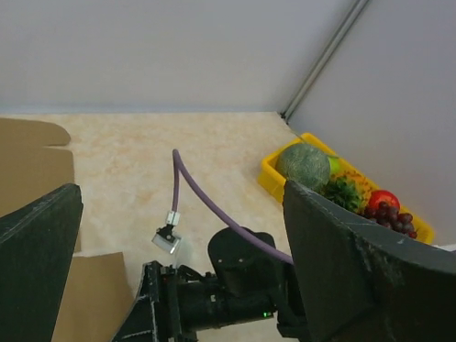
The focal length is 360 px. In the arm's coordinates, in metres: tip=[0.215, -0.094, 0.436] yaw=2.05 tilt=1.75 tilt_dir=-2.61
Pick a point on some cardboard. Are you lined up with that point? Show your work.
Cardboard: pixel (96, 302)
Where the gripper would land if lowered vertically: below the picture
Gap right in the picture: about 0.006 m
Gap up in the picture: about 0.155 m
Picture right, in the arm's axes = (cos(yaw), sin(yaw)) = (cos(2.05), sin(2.05)) = (-0.461, 0.887)
Picture up, in the arm's axes = (-sin(yaw), cos(yaw)) = (-0.887, -0.461)
Move = gap right * picture right + gap up * picture up = 0.006 * (-0.461, 0.887) + 0.155 * (-0.887, -0.461) = (-0.140, -0.066) m
Goal = tip + move = (0.215, -0.094) + (-0.140, -0.066) = (0.075, -0.160) m
Distance to move = sqrt((-0.140)^2 + (-0.066)^2) = 0.155 m
Lined up (within 0.02 m)? 0.155 >= 0.02, so no
